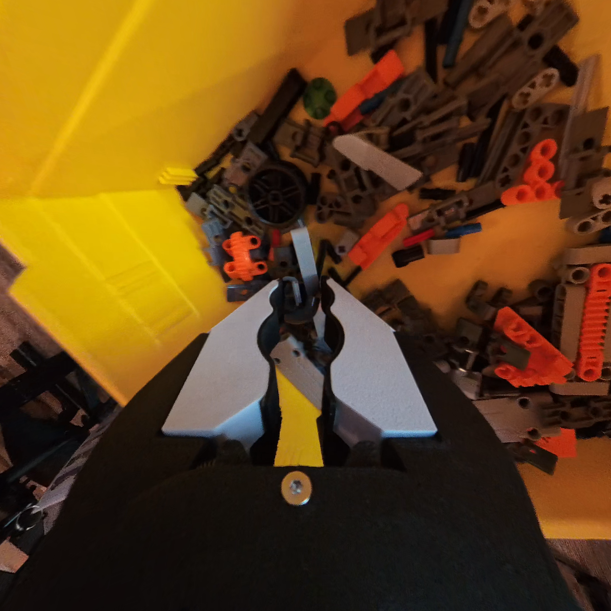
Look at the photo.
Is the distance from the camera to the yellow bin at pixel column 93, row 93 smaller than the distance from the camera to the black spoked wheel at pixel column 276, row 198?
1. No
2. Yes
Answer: 2.
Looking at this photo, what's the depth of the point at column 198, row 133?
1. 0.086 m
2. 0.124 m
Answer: 2.
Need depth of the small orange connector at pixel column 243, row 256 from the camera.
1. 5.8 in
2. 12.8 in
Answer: 1.
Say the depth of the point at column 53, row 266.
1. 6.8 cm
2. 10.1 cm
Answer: 2.
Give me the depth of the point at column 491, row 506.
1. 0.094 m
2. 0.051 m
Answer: 2.
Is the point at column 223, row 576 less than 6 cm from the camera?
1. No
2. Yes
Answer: 2.
